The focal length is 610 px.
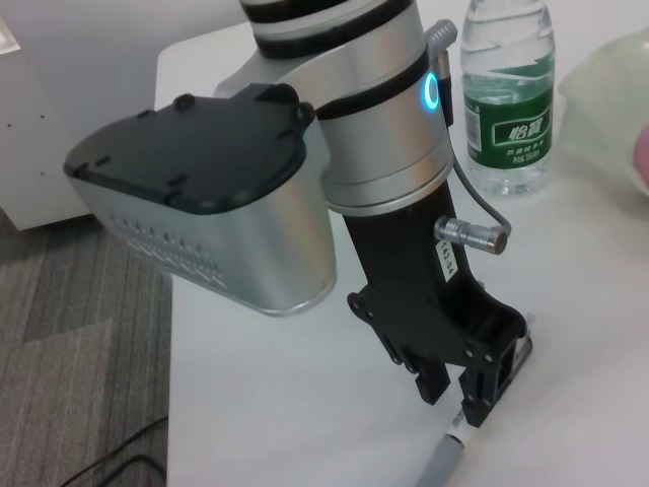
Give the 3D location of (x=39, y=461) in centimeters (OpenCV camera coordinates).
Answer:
(-60.7, 44.8, 128.7)

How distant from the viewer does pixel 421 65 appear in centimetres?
18.3

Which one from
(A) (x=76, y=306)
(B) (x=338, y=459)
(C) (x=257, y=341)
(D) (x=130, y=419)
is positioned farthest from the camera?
(A) (x=76, y=306)

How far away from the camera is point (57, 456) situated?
1.29 m

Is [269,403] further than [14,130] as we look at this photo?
No

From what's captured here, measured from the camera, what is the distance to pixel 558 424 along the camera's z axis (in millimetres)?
324

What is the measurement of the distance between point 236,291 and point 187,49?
2.342 feet

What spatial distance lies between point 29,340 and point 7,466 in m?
0.35

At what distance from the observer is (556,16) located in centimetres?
63.5

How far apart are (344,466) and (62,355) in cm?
133.5

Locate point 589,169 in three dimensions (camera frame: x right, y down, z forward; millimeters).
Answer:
(191, -56, 458)

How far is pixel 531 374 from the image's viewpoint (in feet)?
1.14

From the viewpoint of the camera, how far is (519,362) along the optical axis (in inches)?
13.80

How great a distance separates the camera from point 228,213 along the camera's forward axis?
115 mm

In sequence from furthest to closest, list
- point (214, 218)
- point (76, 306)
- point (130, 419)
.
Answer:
point (76, 306)
point (130, 419)
point (214, 218)

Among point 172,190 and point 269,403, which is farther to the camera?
point 269,403

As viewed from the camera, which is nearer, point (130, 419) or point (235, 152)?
point (235, 152)

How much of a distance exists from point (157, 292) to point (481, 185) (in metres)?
1.26

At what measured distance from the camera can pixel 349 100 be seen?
0.581 feet

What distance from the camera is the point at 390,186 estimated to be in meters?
0.20

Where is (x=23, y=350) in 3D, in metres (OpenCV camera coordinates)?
(-0.757, 0.259, 1.526)

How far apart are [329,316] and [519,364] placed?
0.413ft

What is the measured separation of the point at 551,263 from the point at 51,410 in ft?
4.22
